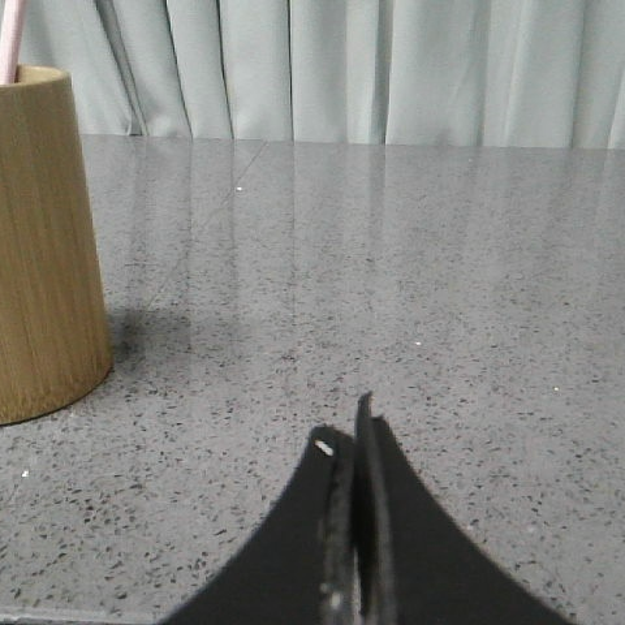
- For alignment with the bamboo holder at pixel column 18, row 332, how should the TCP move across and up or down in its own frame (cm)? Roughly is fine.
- Left: 13 centimetres and down: 3 centimetres
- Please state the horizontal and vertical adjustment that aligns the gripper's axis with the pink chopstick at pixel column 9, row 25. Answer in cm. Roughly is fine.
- Left: 14 centimetres and up: 8 centimetres
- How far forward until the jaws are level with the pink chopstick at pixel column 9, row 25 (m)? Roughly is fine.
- 0.19 metres
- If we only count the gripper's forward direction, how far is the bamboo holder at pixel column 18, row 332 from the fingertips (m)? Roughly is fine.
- 0.13 metres
